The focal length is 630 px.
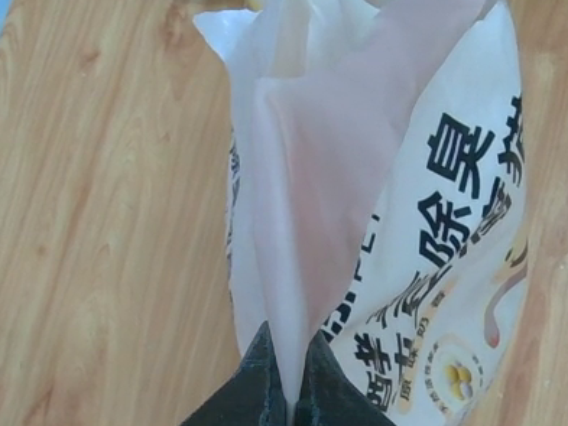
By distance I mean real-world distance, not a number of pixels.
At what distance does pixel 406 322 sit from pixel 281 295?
97 mm

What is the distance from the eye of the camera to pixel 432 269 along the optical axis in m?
0.18

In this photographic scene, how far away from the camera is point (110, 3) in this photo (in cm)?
49.1

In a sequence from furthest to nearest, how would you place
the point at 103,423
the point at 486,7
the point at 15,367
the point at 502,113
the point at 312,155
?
the point at 15,367 > the point at 103,423 > the point at 502,113 > the point at 486,7 > the point at 312,155

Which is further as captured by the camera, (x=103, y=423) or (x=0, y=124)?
(x=0, y=124)

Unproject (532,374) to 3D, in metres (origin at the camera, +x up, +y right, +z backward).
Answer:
(-0.094, 0.145, -0.355)

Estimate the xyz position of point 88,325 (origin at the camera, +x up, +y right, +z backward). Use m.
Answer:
(-0.079, -0.137, -0.436)

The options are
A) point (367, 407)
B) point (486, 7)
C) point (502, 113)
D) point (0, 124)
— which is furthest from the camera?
point (0, 124)

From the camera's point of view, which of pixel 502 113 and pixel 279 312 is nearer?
pixel 279 312

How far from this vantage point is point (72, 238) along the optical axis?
0.45 meters

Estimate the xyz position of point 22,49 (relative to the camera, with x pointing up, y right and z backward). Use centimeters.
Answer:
(12.7, -20.5, -50.3)

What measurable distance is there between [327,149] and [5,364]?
0.41 metres

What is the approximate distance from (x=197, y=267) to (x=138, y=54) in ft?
0.56

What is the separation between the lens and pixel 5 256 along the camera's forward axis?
0.47 metres

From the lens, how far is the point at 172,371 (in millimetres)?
412

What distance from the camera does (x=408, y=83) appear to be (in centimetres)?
12.0

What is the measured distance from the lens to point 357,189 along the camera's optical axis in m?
0.12

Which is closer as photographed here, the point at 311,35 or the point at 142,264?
the point at 311,35

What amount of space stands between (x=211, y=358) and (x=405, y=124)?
31.8 cm

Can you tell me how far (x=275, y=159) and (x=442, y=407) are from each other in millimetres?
156

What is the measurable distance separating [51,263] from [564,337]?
1.144ft

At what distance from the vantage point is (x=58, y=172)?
470mm

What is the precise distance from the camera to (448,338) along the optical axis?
0.751 ft
